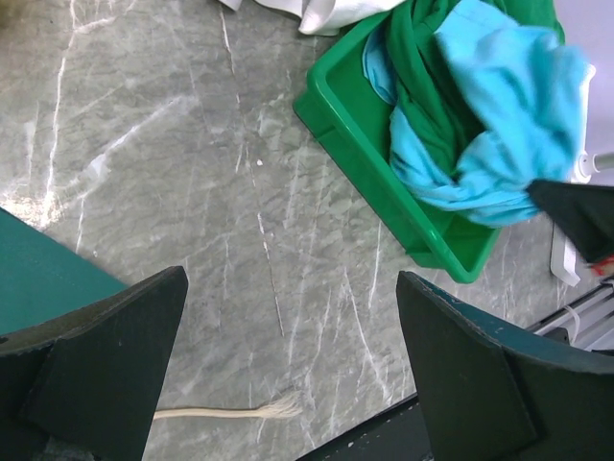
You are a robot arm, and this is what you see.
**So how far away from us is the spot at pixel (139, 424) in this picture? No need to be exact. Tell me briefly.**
11 centimeters or so.

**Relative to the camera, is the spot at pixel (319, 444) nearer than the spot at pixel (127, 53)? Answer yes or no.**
no

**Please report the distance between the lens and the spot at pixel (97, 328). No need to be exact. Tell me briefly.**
9 centimeters.

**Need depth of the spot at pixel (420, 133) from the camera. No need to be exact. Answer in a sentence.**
It's 35 centimeters away.

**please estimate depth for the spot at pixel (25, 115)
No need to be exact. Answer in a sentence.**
The depth is 24 centimeters.

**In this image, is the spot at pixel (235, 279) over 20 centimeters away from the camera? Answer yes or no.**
yes

